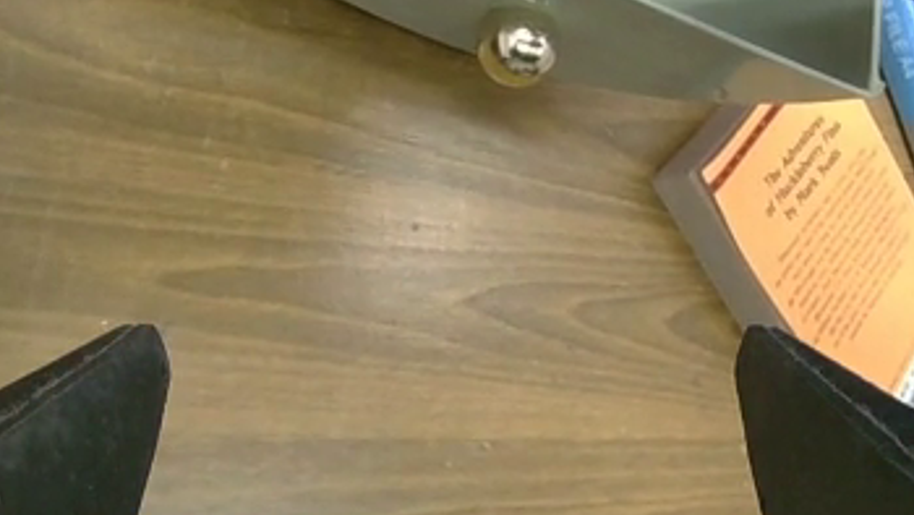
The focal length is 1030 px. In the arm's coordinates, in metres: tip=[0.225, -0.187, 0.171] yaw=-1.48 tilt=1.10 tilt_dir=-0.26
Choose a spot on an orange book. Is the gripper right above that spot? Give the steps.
Orange book: pixel (789, 199)
Going straight down, the gripper lands at: (141, 351)
Gap right in the image ~ 0.237 m
Gap up in the image ~ 0.058 m
Image right, in the arm's axes = (cos(yaw), sin(yaw)) = (cos(-1.48), sin(-1.48)) = (0.091, -0.996)
Image up, in the arm's axes = (-sin(yaw), cos(yaw)) = (0.996, 0.091)
Move = gap right * image right + gap up * image up = 0.237 * (0.091, -0.996) + 0.058 * (0.996, 0.091) = (0.079, -0.231) m
Goal = tip + move = (0.225, -0.187) + (0.079, -0.231) = (0.304, -0.418) m
Length of the move = sqrt(0.079**2 + (-0.231)**2) = 0.244 m
Lined up (within 0.02 m)? 0.244 >= 0.02, so no
